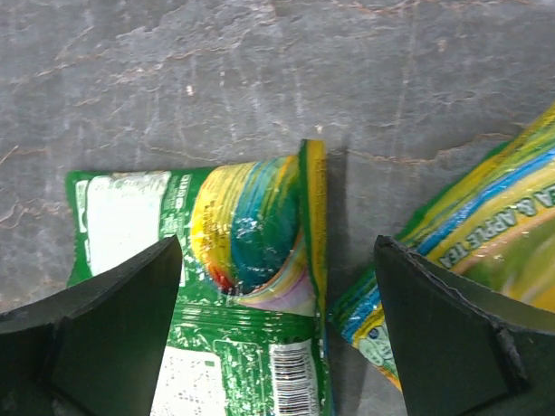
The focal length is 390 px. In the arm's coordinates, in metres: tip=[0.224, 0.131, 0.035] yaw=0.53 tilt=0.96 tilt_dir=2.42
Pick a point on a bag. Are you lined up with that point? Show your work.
Bag: pixel (241, 212)
Going straight down, the gripper lands at: (278, 243)
Gap right in the image ≈ -0.015 m
Gap up in the image ≈ 0.012 m
Image right, in the arm's axes = (cos(yaw), sin(yaw)) = (cos(0.53), sin(0.53)) = (0.863, 0.506)
Image up, in the arm's axes = (-sin(yaw), cos(yaw)) = (-0.506, 0.863)
Move = gap right · image right + gap up · image up = -0.015 · (0.863, 0.506) + 0.012 · (-0.506, 0.863) = (-0.019, 0.003) m
Goal = tip + move = (0.224, 0.131) + (-0.019, 0.003) = (0.205, 0.134) m
Length of the move = √((-0.019)² + 0.003²) = 0.019 m
Lined up (within 0.02 m)? 0.019 < 0.02, so yes
